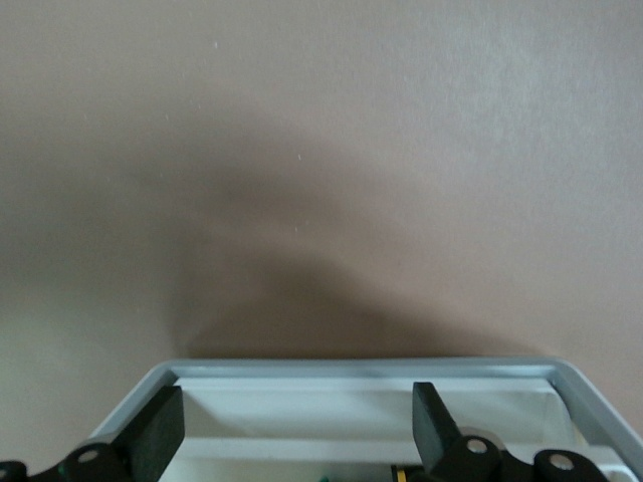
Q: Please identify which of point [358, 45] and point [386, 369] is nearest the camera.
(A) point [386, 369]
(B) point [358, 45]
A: (B)
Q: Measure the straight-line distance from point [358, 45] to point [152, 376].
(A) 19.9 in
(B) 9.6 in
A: (B)
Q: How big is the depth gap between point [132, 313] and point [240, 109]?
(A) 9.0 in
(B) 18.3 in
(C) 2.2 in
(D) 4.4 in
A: (C)
